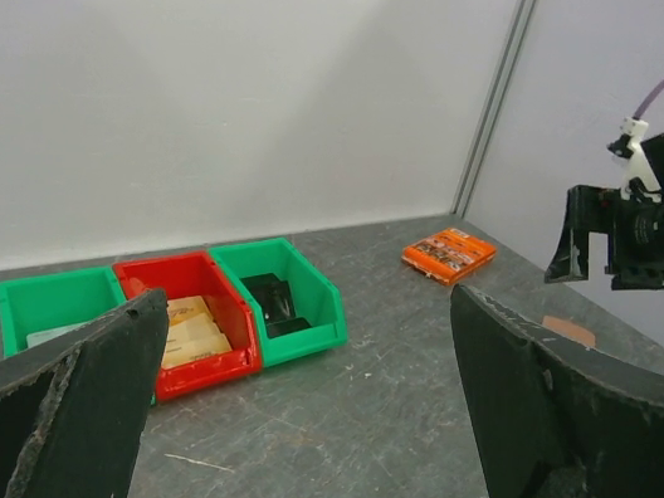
Say which is more distant from the camera: the spot at pixel (x=467, y=6) or the spot at pixel (x=25, y=127).
(A) the spot at pixel (x=467, y=6)
(B) the spot at pixel (x=25, y=127)
Answer:
(A) the spot at pixel (x=467, y=6)
Say which is more distant from the camera: the spot at pixel (x=525, y=366) or the spot at pixel (x=528, y=219).
(A) the spot at pixel (x=525, y=366)
(B) the spot at pixel (x=528, y=219)
Answer:
(B) the spot at pixel (x=528, y=219)
Say which is more distant from the camera: the spot at pixel (x=438, y=174) or the spot at pixel (x=543, y=359).
(A) the spot at pixel (x=543, y=359)
(B) the spot at pixel (x=438, y=174)
Answer:
(B) the spot at pixel (x=438, y=174)
How far away from the viewer does the spot at pixel (x=384, y=186) sit?
(A) 1014 mm
(B) 487 mm
(C) 234 mm
Answer:
(A) 1014 mm
dist the spot at pixel (x=25, y=127) to the spot at pixel (x=528, y=219)?
(A) 3021 mm
(B) 1649 mm
(C) 900 mm
Answer:
(C) 900 mm
